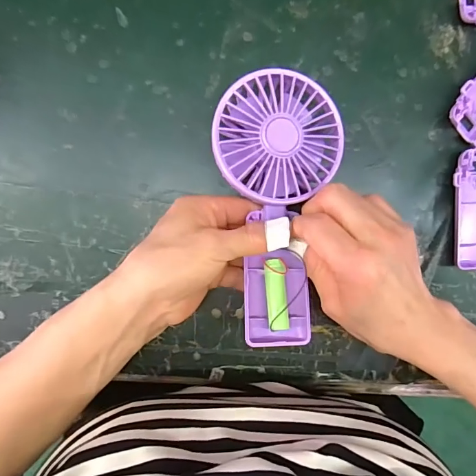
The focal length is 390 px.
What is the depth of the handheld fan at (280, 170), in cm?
26.3
